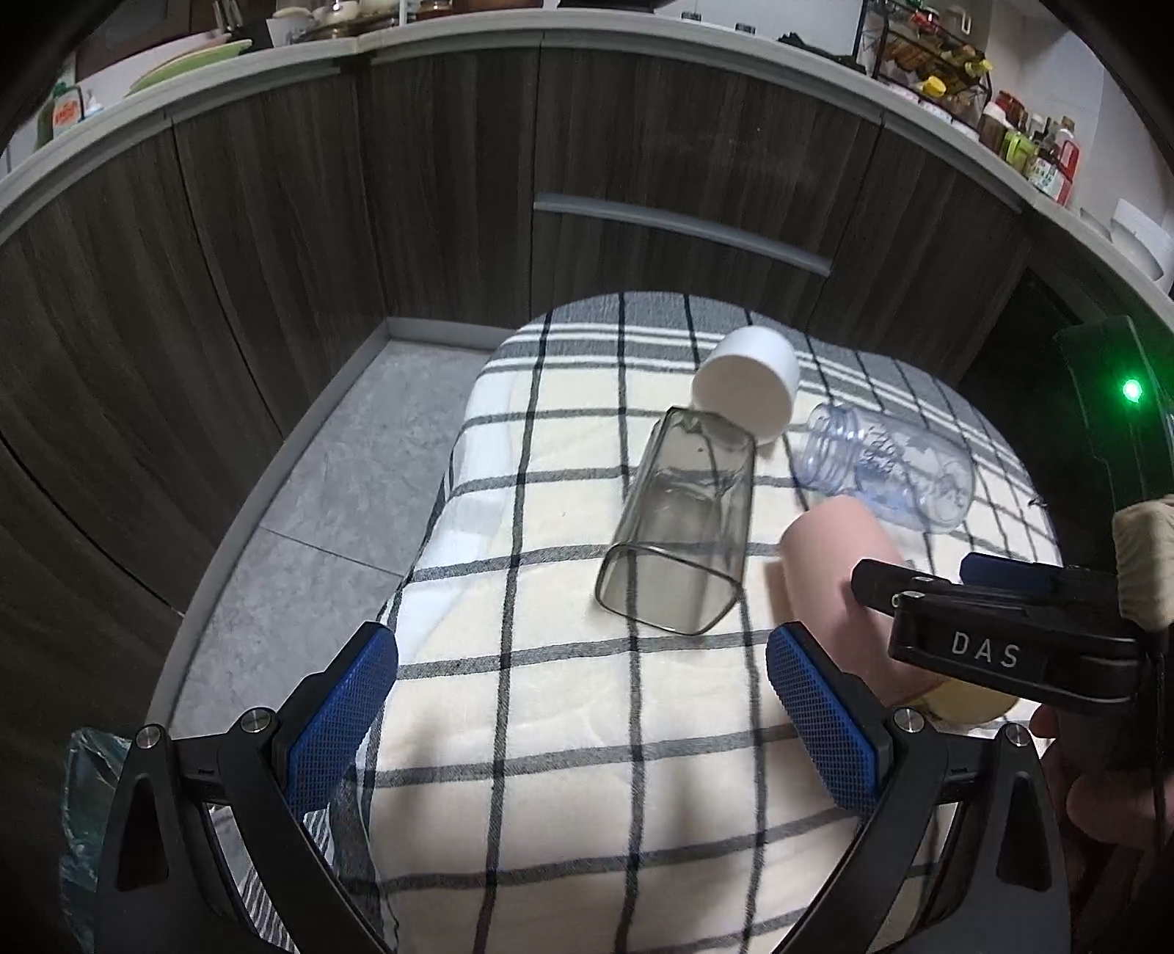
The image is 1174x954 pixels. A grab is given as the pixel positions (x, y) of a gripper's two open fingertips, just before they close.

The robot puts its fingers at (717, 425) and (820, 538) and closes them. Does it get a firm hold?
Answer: No

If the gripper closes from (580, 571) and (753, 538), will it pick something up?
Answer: Yes

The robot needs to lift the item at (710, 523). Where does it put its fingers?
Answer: [[609, 491], [754, 541]]

